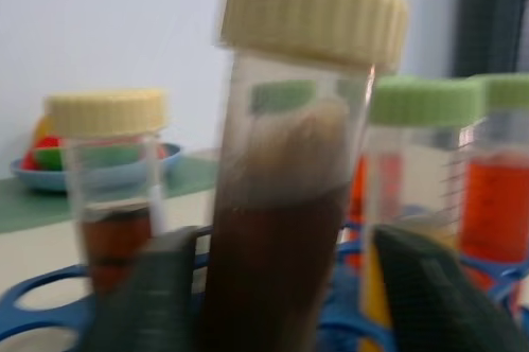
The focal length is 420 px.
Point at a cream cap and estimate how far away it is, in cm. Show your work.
Location: (126, 112)
Edge pixels: (49, 118), (167, 109)
Size in the image = √((167 - 49)² + (118 - 109)²) = 118 px
True size ≈ 3.5 cm
Depth = focal length × true size / size in the image = 420 × 3.5 / 118 = 12.5 cm
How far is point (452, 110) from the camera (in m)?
0.112
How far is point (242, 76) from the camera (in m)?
0.083
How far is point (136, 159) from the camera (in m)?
0.129
